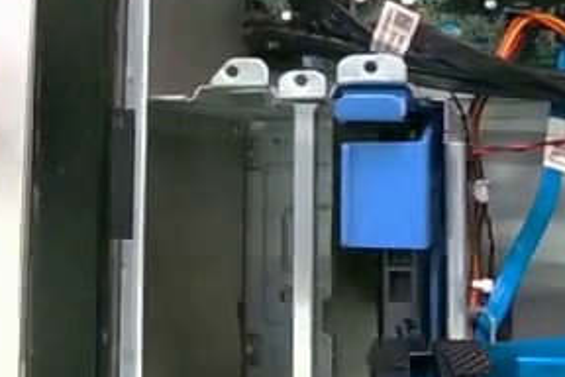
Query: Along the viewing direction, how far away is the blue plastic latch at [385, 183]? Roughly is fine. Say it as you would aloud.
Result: Nineteen centimetres
